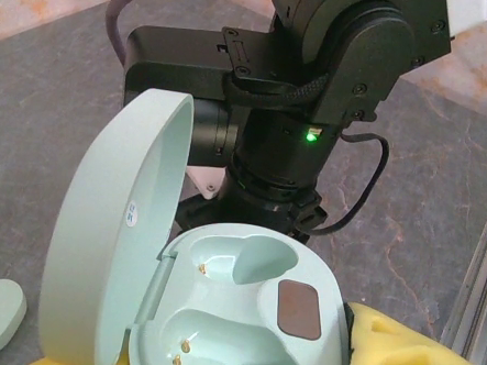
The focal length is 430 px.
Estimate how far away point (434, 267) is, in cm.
45.6
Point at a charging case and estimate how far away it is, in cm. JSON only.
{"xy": [247, 353], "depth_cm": 7.9}
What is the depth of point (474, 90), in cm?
71.8
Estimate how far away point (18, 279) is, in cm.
38.7
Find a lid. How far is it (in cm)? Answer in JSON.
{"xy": [108, 244], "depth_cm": 5.3}
